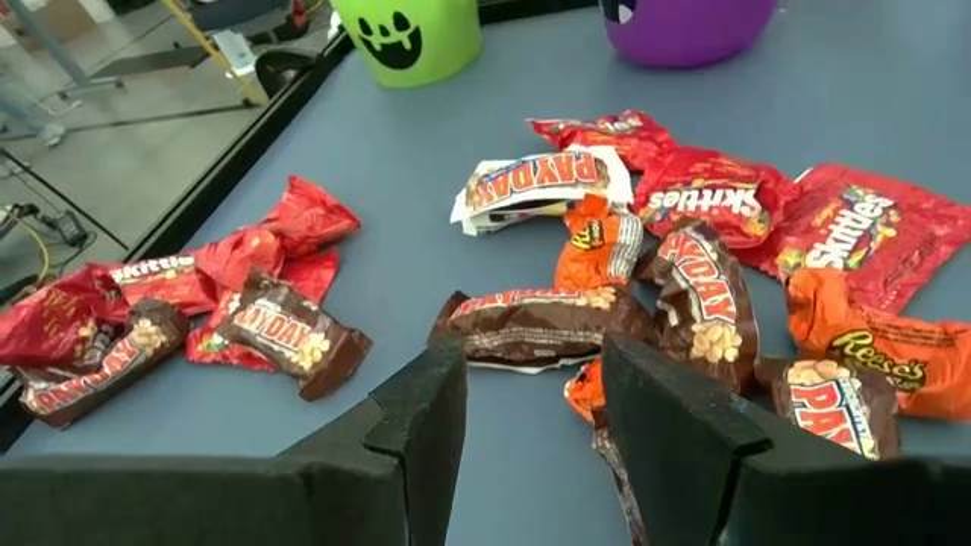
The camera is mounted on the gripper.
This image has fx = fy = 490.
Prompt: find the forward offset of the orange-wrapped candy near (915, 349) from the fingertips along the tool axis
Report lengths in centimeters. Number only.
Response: 5.1

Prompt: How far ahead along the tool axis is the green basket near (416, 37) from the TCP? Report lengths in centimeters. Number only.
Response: 35.7

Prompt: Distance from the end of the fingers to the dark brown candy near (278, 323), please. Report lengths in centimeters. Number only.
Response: 18.2

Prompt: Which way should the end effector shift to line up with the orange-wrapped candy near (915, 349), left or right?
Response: right

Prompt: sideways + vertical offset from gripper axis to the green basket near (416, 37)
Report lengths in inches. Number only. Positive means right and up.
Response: [-2.8, 4.1]

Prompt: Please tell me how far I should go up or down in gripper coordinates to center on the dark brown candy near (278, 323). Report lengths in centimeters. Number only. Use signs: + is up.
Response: -5.1

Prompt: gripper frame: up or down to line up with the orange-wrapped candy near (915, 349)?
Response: down

